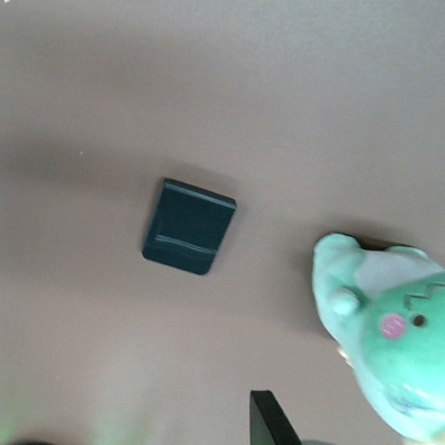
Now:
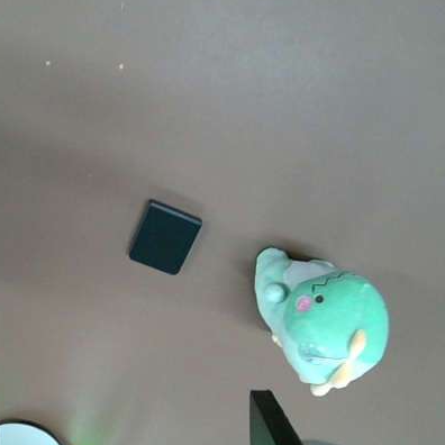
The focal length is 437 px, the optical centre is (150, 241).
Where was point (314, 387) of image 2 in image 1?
[409, 442]
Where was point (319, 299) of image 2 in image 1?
[419, 321]
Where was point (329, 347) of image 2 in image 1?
[439, 395]
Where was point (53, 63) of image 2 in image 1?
[14, 0]
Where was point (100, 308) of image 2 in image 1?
[113, 317]
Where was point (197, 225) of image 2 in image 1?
[229, 209]
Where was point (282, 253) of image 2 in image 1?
[351, 241]
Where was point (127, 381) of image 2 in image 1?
[155, 400]
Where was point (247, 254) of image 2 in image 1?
[301, 243]
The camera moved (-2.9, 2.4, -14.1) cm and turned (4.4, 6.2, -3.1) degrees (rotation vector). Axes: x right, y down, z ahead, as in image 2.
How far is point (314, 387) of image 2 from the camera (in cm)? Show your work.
Match in image 1: (409, 442)
Lens distortion: small
Corrected for the turn = (409, 442) rotated by (-4.4, -6.2, 3.1) degrees = (346, 484)
Disparity in y = 484 - 387 = 97 px
Pixels from centre = 484 - 241 = 243 px
Depth = (focal length * move down - pixels from centre * move ahead) / disparity = (437 * 2.4 - 243 * (-14.1)) / 97 = (1048.8 - (-3426.3)) / 97 = 4475.1 / 97 = 46.1 cm
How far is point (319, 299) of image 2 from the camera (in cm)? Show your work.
Match in image 1: (419, 321)
Lens distortion: small
Corrected for the turn = (419, 321) rotated by (-4.4, -6.2, 3.1) degrees = (356, 363)
Disparity in y = 363 - 299 = 64 px
Pixels from centre = 363 - 241 = 122 px
Depth = (focal length * move down - pixels from centre * move ahead) / disparity = (437 * 2.4 - 122 * (-14.1)) / 64 = (1048.8 - (-1720.2)) / 64 = 2769 / 64 = 43.3 cm
